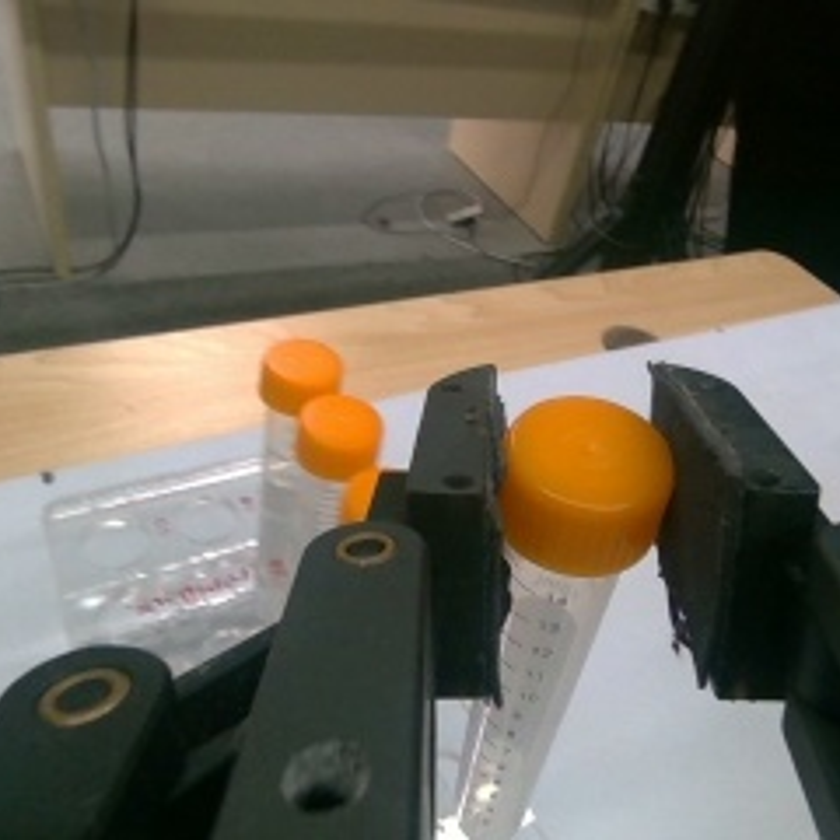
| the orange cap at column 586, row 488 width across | 1.9 cm |
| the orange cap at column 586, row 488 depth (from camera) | 8.7 cm |
